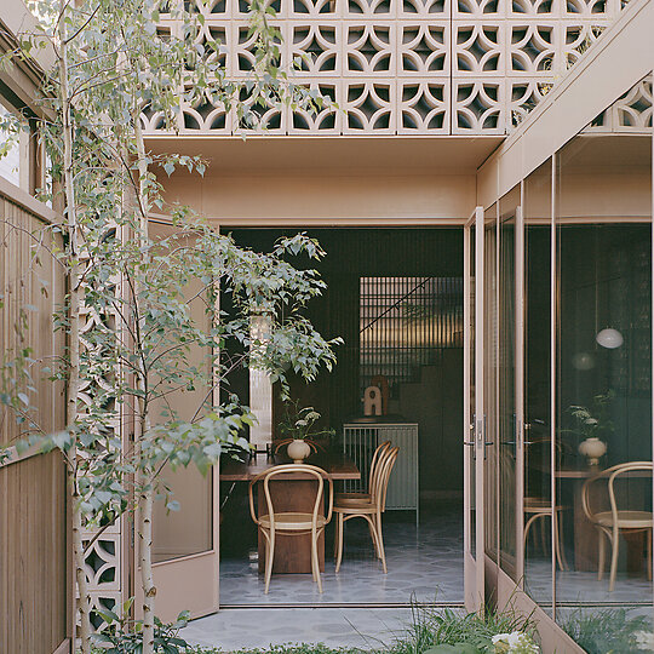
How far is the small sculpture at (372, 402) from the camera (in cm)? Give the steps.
Endpoints: (372, 385), (373, 416)
Real span ≈ 37.3 cm
Span in the image = √((373 − 372)² + (416 − 385)²) = 31 px
Focal length ≈ 830 px
Depth = focal length × real span ÷ span in the image = 830 × 37.3 ÷ 31 = 998.7 cm
